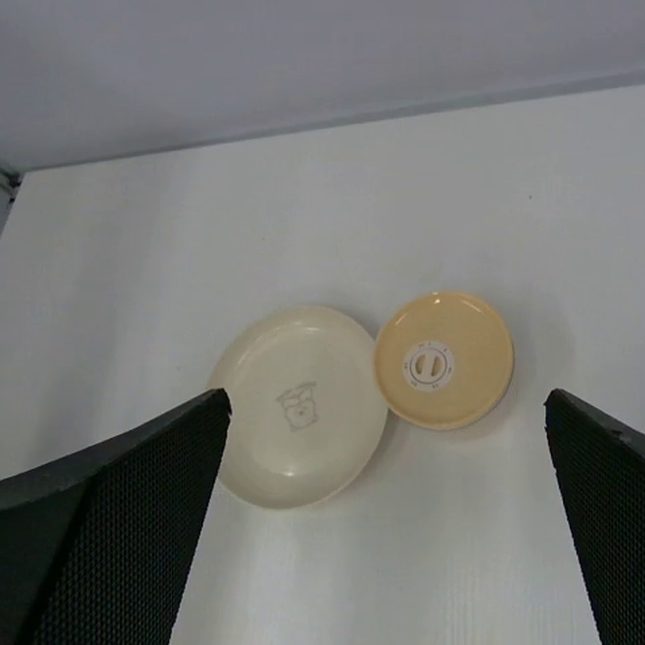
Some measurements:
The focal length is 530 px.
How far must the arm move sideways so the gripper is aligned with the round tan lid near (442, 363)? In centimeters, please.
4.1 right
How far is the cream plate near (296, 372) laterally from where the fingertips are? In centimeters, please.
9.6 left
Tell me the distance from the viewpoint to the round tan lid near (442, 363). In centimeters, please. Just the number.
42.2
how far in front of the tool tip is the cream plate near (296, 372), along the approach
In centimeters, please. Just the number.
22.4
